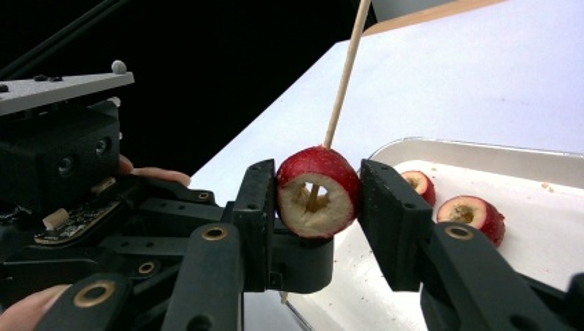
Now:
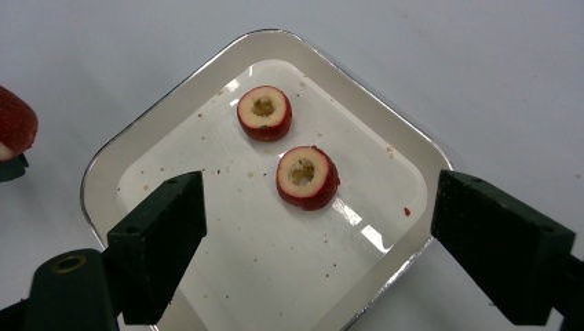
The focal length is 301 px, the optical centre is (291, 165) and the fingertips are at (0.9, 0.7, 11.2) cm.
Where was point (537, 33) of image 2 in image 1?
out of view
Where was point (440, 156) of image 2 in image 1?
out of view
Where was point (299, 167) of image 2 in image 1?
[457, 215]
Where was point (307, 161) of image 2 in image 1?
[462, 207]
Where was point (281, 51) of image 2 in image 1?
[407, 154]
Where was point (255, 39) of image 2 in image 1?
[385, 152]
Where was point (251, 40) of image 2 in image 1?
[383, 153]
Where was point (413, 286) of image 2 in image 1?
out of view
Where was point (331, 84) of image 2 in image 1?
[460, 157]
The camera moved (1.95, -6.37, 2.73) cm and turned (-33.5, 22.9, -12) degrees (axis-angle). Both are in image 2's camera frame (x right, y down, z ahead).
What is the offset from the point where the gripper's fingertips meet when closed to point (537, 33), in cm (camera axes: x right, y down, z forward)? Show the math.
Same point in image 1: out of view, so can't triangulate
Estimated depth ≈ 17.4 cm
Right of the camera ≈ 14.4 cm
Down from the camera ≈ -7.7 cm
From the fingertips = (right, down, depth) − fingertips = (14.4, -7.7, 17.4) − (0.9, 0.7, 11.2) = (13.5, -8.4, 6.2) cm
If I closed now, would that point be between the fingertips? no
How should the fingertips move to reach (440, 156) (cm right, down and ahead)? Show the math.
Same point in image 1: out of view, so can't triangulate
Estimated depth ≈ 13.8 cm
Right of the camera = (x − centre x) × depth / focal length = (440 − 291) × 13.8 / 301 = 6.8 cm
Down from the camera = (y − centre y) × depth / focal length = (156 − 165) × 13.8 / 301 = -0.4 cm
From the fingertips = (right, down, depth) − fingertips = (6.8, -0.4, 13.8) − (0.9, 0.7, 11.2) = (5.9, -1.1, 2.6) cm
If I closed now, would that point be between the fingertips? no
